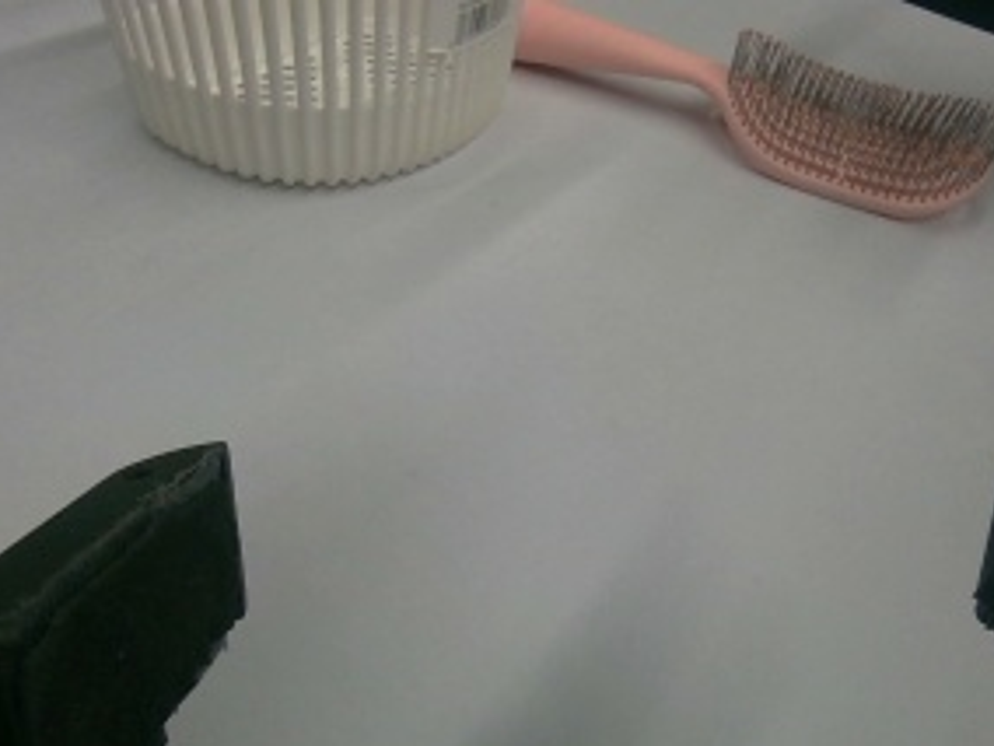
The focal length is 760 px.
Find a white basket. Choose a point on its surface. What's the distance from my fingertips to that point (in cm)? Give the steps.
Where the fingertips would meet: pixel (607, 471), depth ≈ 11.4 cm
White basket: pixel (309, 92), depth ≈ 23.1 cm
Ahead = object depth − fingertip depth = 23.1 − 11.4 = 11.7 cm
Right of the fingertips ≈ -8.1 cm
Down from the fingertips ≈ -10.8 cm
Total distance = √(ahead² + right² + down²) = √(11.7² + (-8.1)² + (-10.8)²) = 17.9 cm
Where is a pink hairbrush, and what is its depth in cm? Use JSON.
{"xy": [883, 148], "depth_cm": 33.0}
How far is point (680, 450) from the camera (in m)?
0.216
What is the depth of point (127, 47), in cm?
23.5
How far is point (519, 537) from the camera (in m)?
0.189
